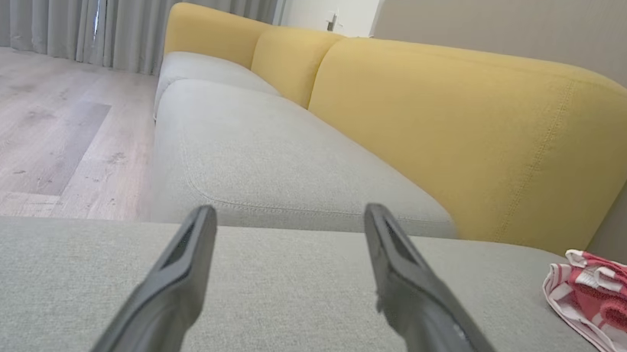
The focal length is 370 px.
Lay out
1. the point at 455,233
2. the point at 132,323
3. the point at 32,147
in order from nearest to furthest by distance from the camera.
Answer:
1. the point at 132,323
2. the point at 455,233
3. the point at 32,147

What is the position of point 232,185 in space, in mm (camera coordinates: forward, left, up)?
(587, 129, -16)

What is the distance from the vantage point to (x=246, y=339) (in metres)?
0.24

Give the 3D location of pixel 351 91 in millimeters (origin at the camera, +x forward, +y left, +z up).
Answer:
(1352, -132, 302)

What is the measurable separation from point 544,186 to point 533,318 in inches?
16.93

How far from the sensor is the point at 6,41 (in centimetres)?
284.3

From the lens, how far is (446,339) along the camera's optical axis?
0.07 metres

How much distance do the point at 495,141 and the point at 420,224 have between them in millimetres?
242

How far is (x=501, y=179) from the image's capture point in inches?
29.86

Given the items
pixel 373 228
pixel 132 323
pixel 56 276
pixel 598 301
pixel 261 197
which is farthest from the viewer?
pixel 261 197

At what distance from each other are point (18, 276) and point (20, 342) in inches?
2.72

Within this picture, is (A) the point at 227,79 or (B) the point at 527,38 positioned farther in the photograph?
(A) the point at 227,79

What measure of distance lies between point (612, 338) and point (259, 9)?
3.62 m

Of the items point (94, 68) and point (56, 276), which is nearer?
point (56, 276)

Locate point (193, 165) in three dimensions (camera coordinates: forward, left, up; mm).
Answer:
(646, 211, 19)

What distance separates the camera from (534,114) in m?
0.72

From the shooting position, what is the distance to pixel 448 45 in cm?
138.5

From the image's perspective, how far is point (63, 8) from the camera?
2896 mm

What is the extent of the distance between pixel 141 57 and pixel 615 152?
11.227 feet

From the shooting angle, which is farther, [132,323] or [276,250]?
[276,250]

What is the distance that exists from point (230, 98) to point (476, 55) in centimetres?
70.7

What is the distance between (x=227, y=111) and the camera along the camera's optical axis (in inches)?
38.26

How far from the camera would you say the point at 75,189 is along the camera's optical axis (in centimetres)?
109.3
